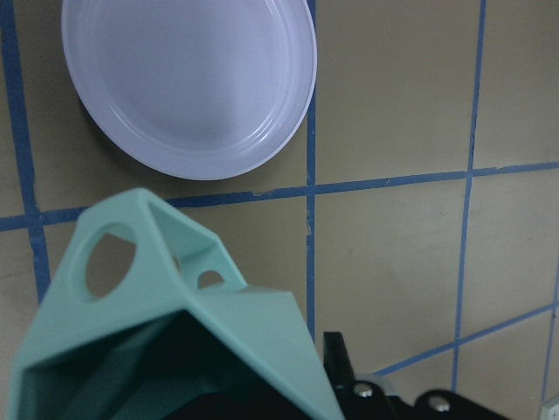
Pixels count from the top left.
* **depth difference (the point at (481, 331) farther than the point at (152, 313)):** 44.9 cm
* **distance the point at (392, 336) to the point at (152, 313):** 43.1 cm
* **depth to the point at (248, 220):** 37.5 cm
* **greater camera distance (the point at (67, 283), the point at (411, 346)):** The point at (411, 346)
